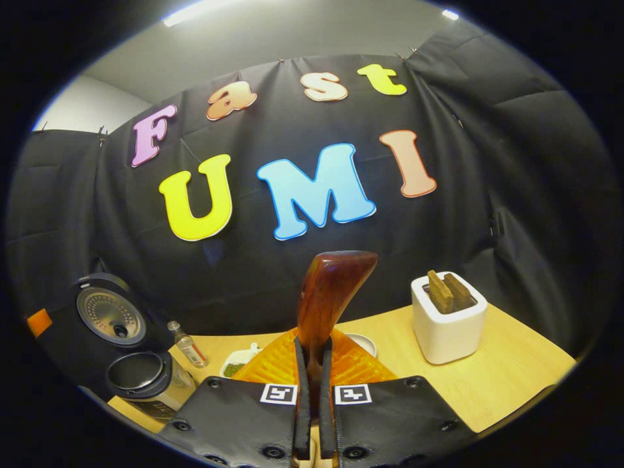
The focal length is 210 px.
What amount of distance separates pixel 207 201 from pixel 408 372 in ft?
2.810

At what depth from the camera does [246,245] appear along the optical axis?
2.350ft

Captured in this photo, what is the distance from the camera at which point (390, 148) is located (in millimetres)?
702

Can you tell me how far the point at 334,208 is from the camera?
28.01 inches

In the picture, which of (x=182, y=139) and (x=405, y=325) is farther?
(x=182, y=139)

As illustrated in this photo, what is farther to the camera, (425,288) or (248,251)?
(248,251)

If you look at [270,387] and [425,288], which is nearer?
[270,387]

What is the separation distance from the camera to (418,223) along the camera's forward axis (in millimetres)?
715

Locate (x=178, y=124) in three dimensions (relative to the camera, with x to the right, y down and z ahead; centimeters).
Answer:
(-62.6, -58.6, 69.3)

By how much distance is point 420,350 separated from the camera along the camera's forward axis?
37.7cm

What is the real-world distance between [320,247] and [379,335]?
38.3cm

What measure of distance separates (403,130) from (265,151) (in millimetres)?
567

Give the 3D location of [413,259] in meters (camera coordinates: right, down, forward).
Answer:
(0.384, 0.107, 0.723)

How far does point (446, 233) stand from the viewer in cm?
71.9

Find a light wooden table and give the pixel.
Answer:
(501, 374)

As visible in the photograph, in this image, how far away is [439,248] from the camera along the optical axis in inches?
28.51

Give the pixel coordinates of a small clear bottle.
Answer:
[186,345]

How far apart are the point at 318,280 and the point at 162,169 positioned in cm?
94.5

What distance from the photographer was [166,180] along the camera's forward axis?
68.0 cm
